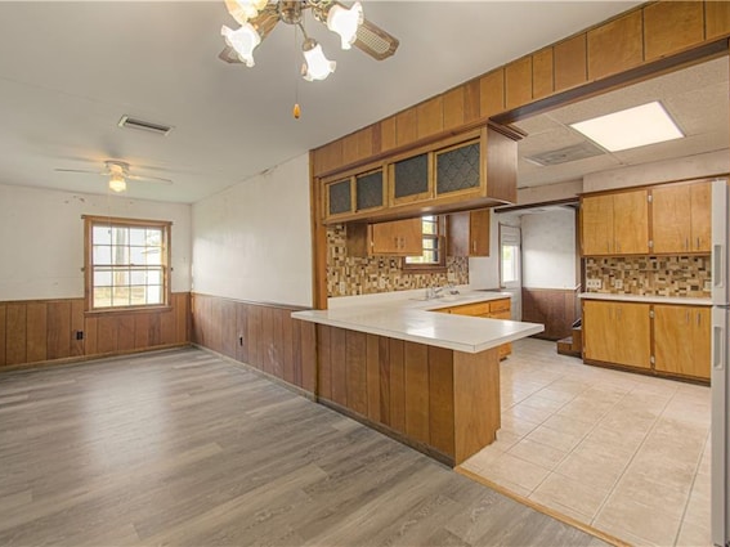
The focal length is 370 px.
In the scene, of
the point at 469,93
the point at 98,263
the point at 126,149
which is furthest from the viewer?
the point at 98,263

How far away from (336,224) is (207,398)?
2224 millimetres

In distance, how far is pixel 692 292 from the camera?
4330mm

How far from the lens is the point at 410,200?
275cm

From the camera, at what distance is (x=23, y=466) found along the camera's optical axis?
2.44 meters

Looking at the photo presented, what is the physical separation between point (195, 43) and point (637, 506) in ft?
11.2

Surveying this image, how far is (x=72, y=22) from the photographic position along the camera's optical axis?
66.4 inches

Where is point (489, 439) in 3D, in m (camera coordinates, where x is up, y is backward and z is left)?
(-1.23, -2.73, -0.92)

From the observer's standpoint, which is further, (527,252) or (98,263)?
(527,252)

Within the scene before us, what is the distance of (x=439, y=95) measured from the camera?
246 cm

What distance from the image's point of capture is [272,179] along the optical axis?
4272 millimetres

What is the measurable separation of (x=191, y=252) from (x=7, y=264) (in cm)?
238

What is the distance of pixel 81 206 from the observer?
5.39 meters

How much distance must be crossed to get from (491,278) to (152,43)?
5697 mm

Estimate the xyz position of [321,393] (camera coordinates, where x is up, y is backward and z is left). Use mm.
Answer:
(-1178, -3596, 435)

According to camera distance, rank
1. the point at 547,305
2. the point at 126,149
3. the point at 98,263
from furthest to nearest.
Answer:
the point at 547,305
the point at 98,263
the point at 126,149

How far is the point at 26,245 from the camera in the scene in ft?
16.3

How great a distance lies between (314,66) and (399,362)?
2.11 metres

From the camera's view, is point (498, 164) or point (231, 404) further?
point (231, 404)

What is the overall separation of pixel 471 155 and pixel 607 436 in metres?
2.34

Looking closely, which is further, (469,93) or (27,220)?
(27,220)

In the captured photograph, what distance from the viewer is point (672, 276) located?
14.7 ft

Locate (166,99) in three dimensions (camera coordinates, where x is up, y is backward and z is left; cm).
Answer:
(120, -249, 137)
